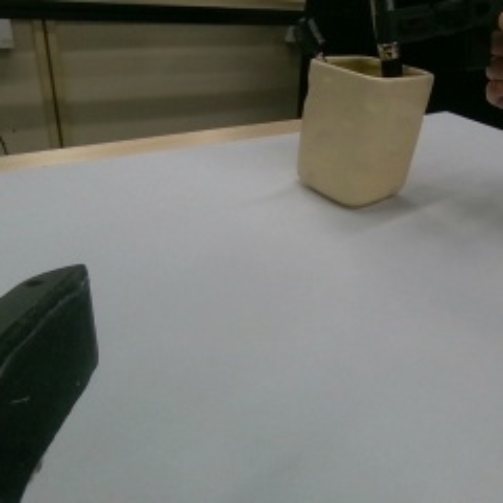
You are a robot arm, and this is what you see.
the cup at column 365, row 110 width, estimated (cm): 9.9
